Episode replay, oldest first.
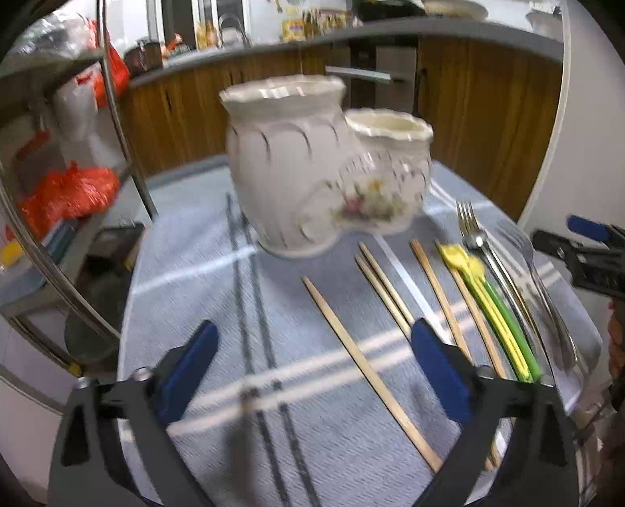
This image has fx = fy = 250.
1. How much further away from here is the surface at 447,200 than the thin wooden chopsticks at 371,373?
Approx. 5.1 in
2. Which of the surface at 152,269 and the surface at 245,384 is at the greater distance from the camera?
The surface at 152,269
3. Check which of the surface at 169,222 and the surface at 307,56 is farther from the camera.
The surface at 307,56
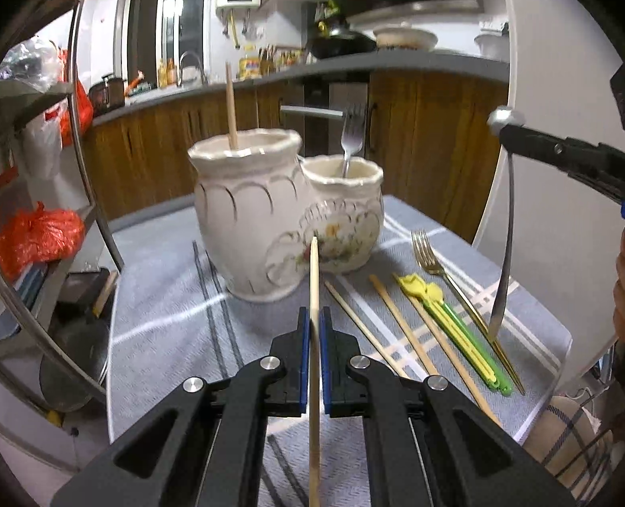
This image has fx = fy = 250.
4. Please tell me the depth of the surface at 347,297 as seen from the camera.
Approx. 8.6 in
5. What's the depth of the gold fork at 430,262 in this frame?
Approx. 10.1 in
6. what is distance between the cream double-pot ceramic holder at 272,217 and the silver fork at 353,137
Approx. 5.8 in
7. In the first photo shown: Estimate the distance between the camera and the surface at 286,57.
Approx. 44.7 in
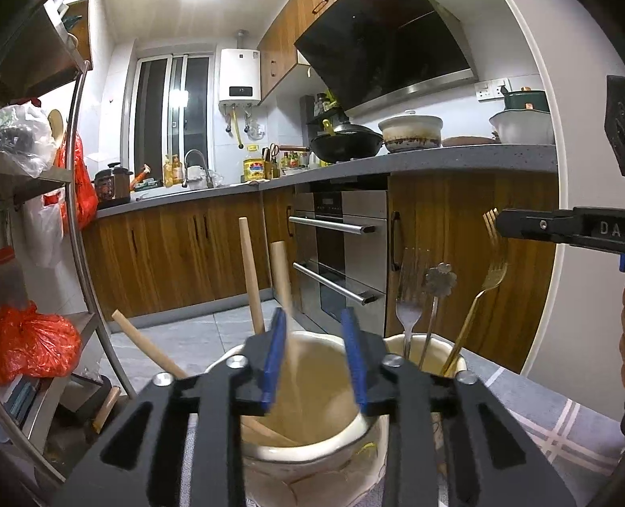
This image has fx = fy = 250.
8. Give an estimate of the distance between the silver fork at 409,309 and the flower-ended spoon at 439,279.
Approx. 1.3 in
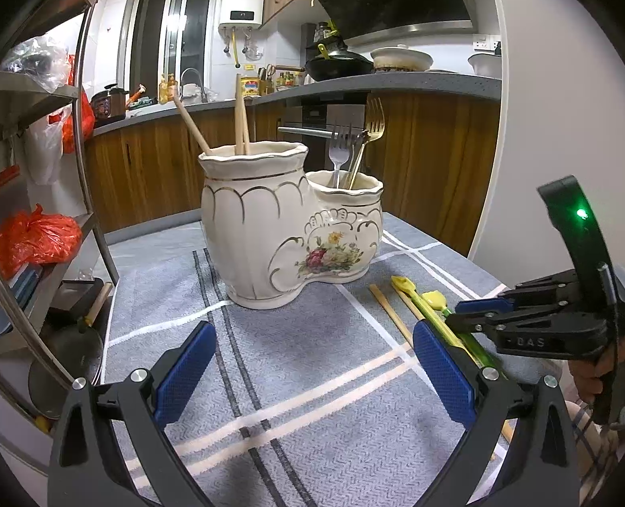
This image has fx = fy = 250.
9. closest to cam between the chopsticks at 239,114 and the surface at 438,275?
The chopsticks at 239,114
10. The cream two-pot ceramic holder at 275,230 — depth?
Approx. 6.6 in
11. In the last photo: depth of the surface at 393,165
Approx. 22.9 in
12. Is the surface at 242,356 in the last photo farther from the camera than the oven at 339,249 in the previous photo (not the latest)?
No
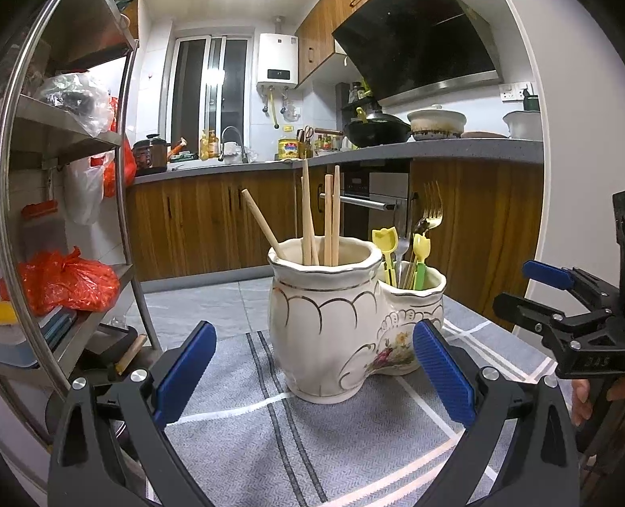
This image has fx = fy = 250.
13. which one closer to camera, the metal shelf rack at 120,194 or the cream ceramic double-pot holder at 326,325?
The cream ceramic double-pot holder
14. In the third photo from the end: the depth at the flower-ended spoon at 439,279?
Approx. 6.8 in
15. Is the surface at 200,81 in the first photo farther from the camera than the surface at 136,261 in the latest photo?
No
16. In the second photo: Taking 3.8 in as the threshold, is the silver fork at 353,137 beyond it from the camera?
Yes
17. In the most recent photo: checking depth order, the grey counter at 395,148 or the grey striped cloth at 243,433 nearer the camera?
The grey striped cloth
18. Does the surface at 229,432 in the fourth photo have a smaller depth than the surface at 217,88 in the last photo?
Yes
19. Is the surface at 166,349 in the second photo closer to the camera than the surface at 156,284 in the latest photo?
Yes
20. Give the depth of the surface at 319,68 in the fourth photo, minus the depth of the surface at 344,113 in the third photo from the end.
-18.5 in
